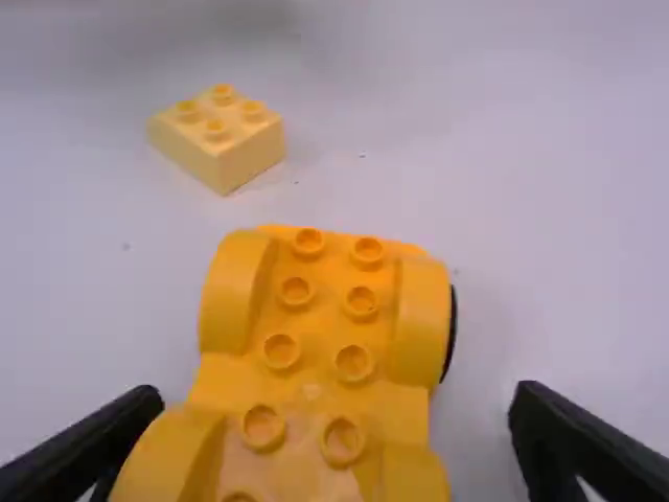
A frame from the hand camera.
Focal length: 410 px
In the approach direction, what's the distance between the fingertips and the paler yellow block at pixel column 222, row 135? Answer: Measured along the approach axis, the fingertips are short of the paler yellow block at pixel column 222, row 135 by 78mm.
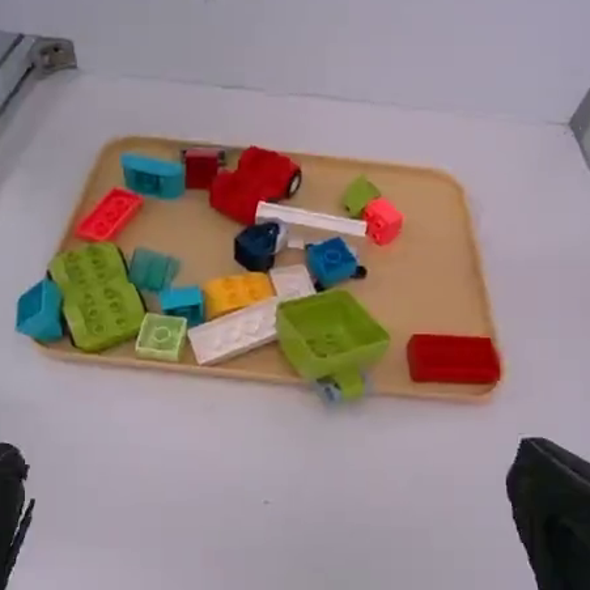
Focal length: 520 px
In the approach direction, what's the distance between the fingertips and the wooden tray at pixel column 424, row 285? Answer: Measured along the approach axis, the fingertips are short of the wooden tray at pixel column 424, row 285 by 346mm.
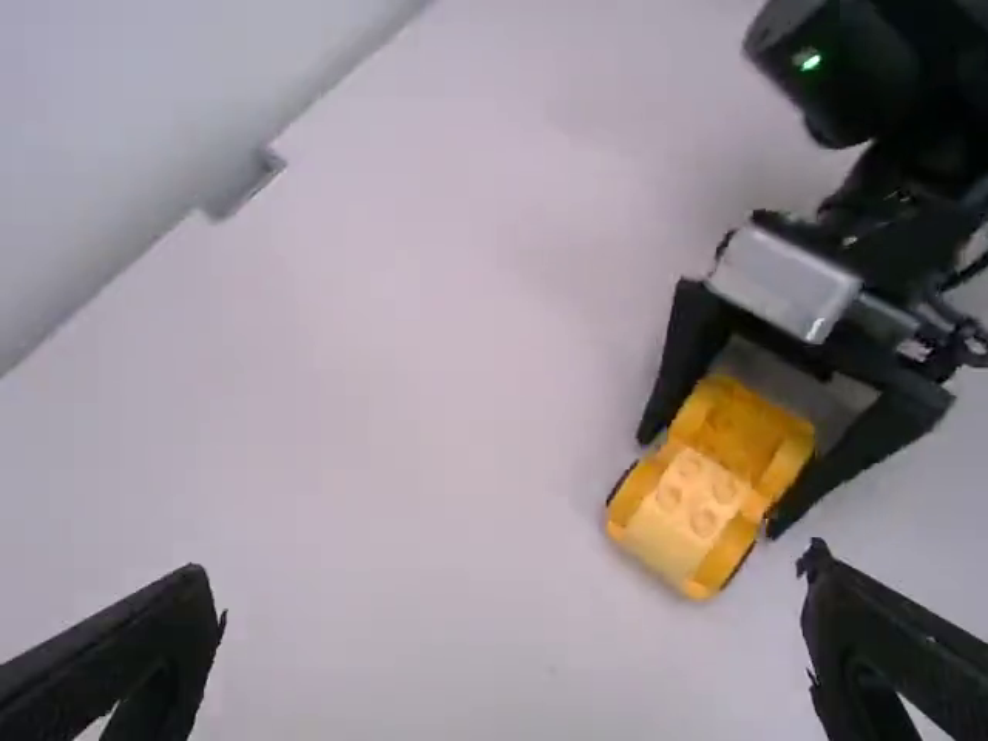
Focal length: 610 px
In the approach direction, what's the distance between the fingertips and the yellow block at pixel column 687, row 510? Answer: Measured along the approach axis, the fingertips are short of the yellow block at pixel column 687, row 510 by 125mm.
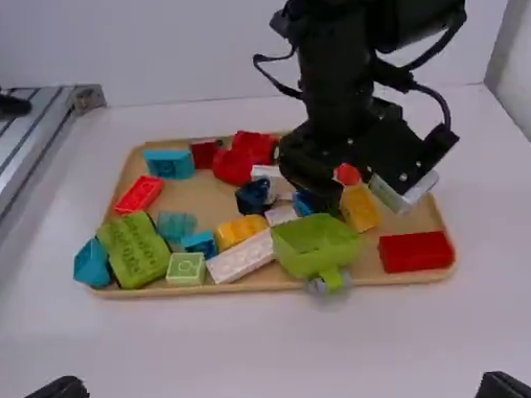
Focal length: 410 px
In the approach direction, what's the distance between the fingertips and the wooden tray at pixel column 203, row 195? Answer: Measured along the approach axis, the fingertips are short of the wooden tray at pixel column 203, row 195 by 411mm.
